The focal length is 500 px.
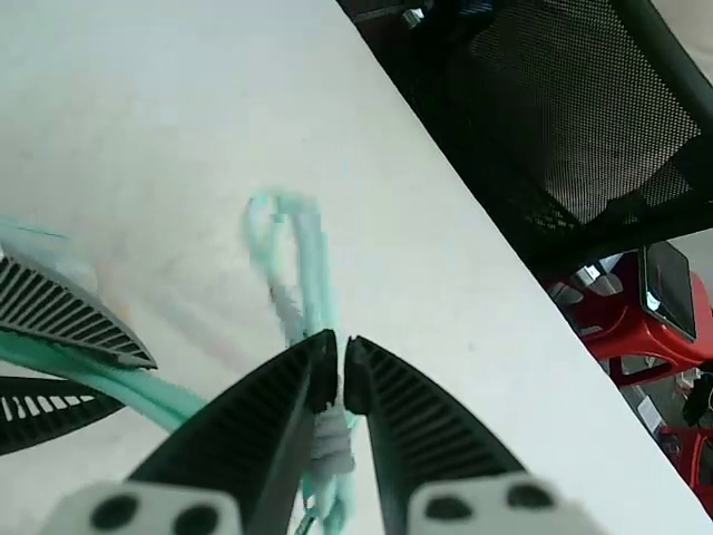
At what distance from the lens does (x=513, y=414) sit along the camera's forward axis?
44.1cm

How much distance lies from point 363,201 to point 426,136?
0.12 metres

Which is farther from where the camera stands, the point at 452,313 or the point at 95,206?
the point at 452,313

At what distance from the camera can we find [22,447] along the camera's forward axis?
0.16m

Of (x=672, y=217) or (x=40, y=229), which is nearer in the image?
(x=40, y=229)

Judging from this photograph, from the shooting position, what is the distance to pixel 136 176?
1.155 ft

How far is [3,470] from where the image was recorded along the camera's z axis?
26.4 centimetres

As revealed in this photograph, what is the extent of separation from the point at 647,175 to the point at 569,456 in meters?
0.33

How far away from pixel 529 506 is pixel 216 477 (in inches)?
1.97

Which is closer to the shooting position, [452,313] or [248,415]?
[248,415]

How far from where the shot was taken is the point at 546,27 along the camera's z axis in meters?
0.56

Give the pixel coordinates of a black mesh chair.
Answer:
[579,99]

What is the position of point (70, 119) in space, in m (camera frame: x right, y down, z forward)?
(-0.202, -0.101, 0.344)

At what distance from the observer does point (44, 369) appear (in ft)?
0.56

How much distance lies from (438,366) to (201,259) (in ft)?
0.69

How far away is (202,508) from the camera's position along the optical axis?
0.07m

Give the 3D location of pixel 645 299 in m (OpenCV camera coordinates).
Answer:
(0.544, 0.061, 0.987)

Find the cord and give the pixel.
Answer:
(294, 246)

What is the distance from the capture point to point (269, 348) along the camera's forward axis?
0.36 metres
